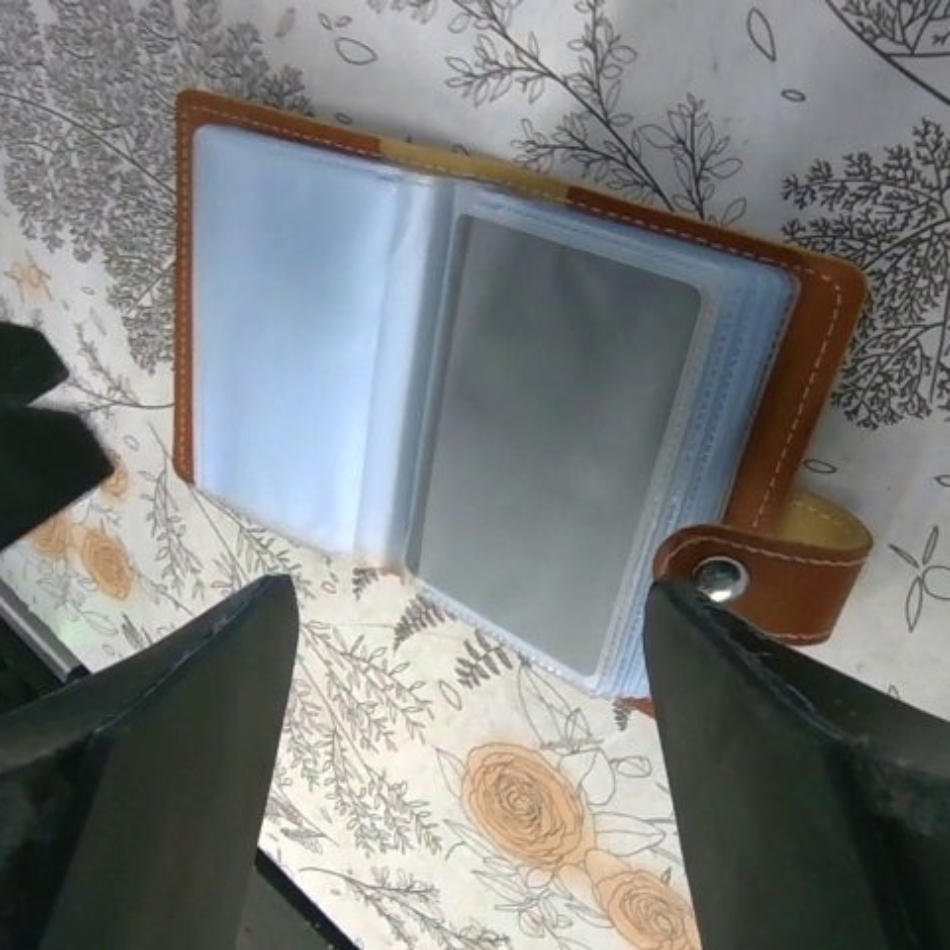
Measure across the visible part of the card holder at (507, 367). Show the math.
Real size ≈ 9.6 cm
Edges: (443, 603), (564, 187)
Size in the image = √((564 - 443)² + (603 - 187)²) = 433 px
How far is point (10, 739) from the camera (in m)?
0.078
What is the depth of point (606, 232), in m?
0.153
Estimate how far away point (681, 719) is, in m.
0.119
